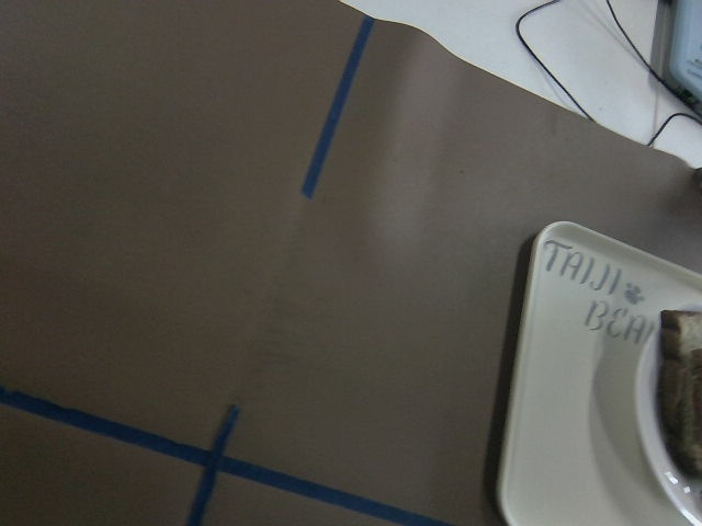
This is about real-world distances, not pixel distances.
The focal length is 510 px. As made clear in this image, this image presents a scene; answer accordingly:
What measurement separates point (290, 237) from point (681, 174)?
0.403 meters

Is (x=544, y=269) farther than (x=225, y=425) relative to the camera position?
Yes

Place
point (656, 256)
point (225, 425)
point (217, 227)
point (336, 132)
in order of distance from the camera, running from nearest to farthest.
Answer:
1. point (225, 425)
2. point (217, 227)
3. point (336, 132)
4. point (656, 256)

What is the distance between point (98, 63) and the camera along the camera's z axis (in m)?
0.381

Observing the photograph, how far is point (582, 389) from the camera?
41.7 cm

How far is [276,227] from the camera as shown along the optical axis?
384mm

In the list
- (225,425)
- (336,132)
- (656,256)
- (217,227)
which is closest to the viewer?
(225,425)

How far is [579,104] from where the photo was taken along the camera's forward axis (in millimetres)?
615

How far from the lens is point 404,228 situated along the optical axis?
0.412m

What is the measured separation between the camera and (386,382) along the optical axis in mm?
375

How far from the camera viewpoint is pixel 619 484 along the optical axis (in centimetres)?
40.2

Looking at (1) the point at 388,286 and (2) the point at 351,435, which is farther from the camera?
(1) the point at 388,286

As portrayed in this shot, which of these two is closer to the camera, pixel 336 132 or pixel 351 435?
pixel 351 435

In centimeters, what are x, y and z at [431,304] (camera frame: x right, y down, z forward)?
(6.3, 3.0, 40.1)

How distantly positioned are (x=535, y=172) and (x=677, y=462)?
0.272 m

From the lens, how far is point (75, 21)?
0.385 meters

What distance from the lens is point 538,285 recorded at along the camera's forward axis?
0.432 m

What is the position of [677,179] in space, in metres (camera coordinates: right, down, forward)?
(0.324, -0.087, 0.506)

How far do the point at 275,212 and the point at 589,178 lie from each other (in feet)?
0.973

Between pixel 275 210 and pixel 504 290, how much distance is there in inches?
7.72

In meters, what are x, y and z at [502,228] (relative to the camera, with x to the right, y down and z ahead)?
(0.129, -0.032, 0.436)

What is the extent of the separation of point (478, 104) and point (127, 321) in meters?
0.347

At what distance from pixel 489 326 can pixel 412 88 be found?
0.217 m
